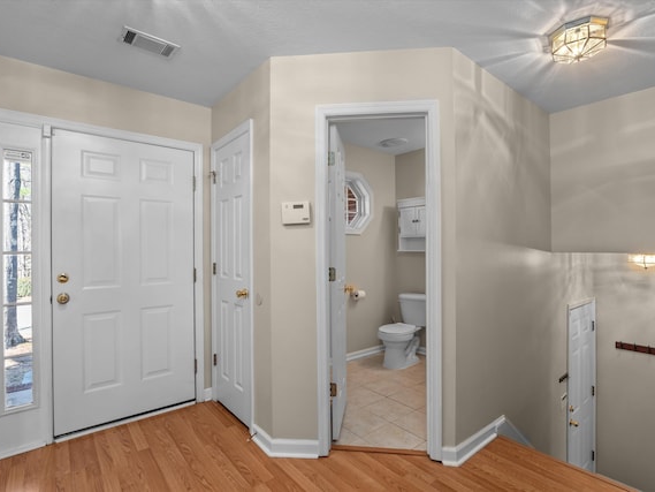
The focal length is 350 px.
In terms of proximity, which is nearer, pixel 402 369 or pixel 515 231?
pixel 515 231

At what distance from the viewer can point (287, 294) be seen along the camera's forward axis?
2143 mm

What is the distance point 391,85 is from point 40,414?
9.84 ft

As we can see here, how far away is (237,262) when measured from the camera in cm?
254

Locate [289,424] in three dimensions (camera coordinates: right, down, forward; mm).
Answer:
(-231, 1089, 2132)

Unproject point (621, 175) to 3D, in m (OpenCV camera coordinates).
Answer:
(2.37, -0.57, 2.78)

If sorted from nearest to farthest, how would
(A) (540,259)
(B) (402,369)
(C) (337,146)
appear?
(C) (337,146) → (A) (540,259) → (B) (402,369)

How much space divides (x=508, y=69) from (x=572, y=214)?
1480 millimetres

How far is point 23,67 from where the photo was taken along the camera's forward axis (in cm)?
222

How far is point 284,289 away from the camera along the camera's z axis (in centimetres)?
214

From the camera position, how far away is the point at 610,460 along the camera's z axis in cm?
365

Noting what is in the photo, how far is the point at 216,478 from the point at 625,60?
11.6 ft

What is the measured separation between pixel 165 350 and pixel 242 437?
903 mm

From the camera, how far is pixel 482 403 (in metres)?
2.25

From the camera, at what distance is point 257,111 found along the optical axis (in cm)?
230

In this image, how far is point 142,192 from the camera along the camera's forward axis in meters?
2.61

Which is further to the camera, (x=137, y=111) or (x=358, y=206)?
(x=358, y=206)

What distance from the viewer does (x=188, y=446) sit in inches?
87.4

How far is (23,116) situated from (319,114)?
1.85 meters

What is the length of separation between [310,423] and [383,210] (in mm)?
2811

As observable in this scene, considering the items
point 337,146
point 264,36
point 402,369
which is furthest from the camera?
point 402,369

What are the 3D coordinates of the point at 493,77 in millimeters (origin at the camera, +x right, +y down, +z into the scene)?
(1133, -1148, 2368)

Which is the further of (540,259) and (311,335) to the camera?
(540,259)
